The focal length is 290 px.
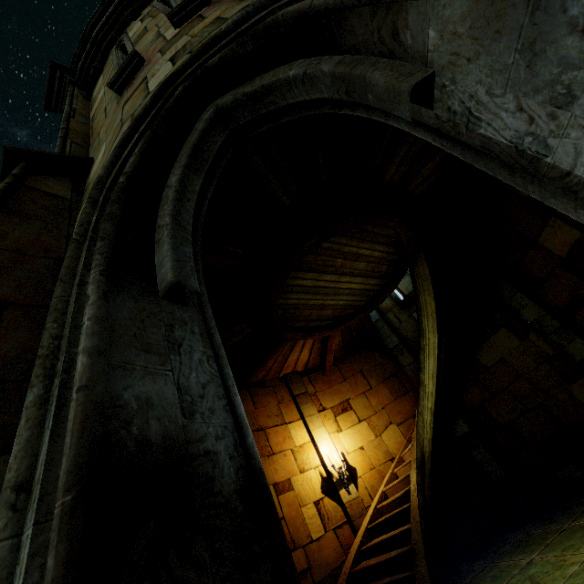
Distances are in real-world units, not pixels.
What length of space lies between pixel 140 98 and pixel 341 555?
8830mm

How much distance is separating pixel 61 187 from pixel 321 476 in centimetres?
806

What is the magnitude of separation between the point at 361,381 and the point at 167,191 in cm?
904

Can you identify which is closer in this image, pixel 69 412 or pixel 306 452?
pixel 69 412

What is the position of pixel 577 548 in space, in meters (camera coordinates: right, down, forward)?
(4.16, 3.75, 4.26)

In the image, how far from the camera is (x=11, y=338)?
171cm

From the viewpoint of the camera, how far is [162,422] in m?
0.94

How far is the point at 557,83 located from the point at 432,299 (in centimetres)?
654

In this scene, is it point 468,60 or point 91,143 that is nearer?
point 468,60

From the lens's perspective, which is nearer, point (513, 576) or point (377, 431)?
point (513, 576)

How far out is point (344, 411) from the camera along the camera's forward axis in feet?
29.4

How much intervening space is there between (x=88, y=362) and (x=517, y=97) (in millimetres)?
1559

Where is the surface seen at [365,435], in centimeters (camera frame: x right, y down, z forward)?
(214, 419, 851)

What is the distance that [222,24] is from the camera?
230 centimetres

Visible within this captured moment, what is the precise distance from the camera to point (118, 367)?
962mm

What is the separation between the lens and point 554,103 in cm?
84

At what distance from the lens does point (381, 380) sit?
9.38 m

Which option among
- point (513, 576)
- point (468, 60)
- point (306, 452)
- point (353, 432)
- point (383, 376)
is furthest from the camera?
point (383, 376)

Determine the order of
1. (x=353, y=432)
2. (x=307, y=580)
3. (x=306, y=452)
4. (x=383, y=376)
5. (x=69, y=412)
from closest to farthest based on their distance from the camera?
1. (x=69, y=412)
2. (x=307, y=580)
3. (x=306, y=452)
4. (x=353, y=432)
5. (x=383, y=376)

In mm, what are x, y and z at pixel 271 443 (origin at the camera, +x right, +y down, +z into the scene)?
(-538, 3958, 7652)

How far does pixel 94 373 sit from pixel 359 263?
602 cm

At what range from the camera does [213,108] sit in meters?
1.86

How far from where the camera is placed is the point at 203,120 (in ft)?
6.07
